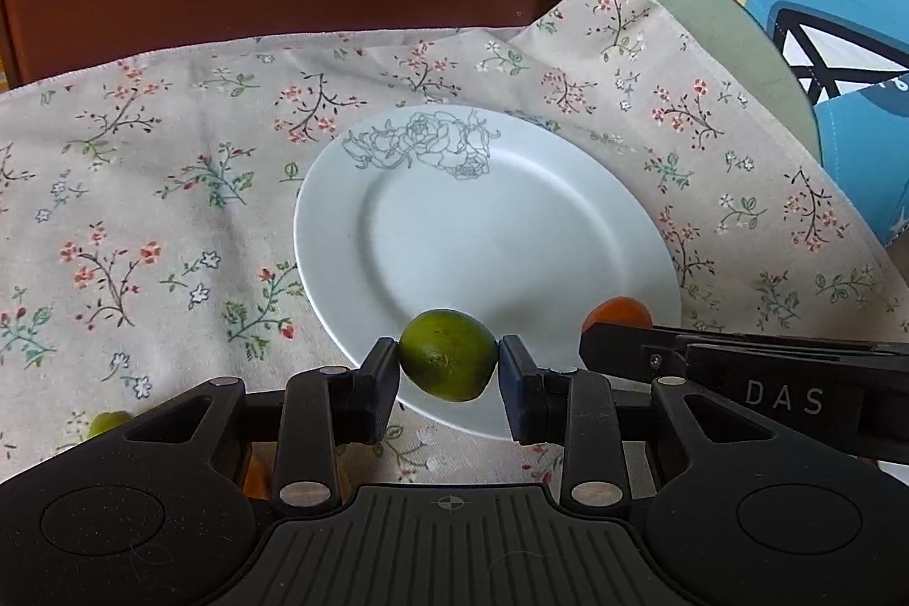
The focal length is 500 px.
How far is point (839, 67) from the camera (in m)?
0.230
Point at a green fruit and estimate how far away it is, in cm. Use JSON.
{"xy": [449, 353], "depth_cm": 14.0}
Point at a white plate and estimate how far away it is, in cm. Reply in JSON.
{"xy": [464, 209], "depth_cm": 26.3}
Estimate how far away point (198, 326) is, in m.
0.183
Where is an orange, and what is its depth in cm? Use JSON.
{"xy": [619, 311], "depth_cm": 18.7}
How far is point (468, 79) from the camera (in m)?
0.349
